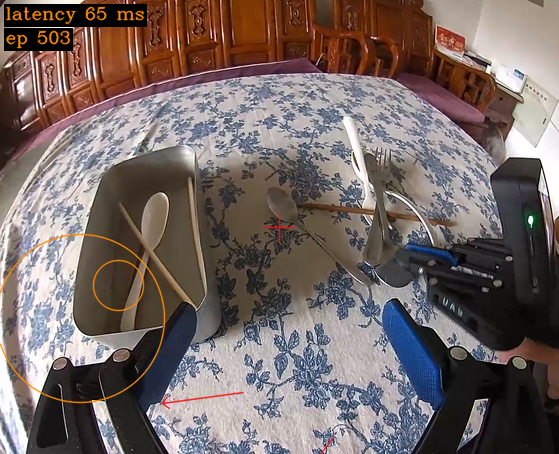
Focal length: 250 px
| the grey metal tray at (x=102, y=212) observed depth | 222 mm |
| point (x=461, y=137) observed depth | 426 mm |
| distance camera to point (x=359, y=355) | 175 mm |
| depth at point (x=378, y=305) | 202 mm |
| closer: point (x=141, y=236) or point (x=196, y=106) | Point (x=141, y=236) |
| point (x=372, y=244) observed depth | 238 mm |
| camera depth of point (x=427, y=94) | 831 mm |
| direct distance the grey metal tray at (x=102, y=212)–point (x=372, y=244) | 294 mm |
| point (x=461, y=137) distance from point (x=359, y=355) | 533 mm |
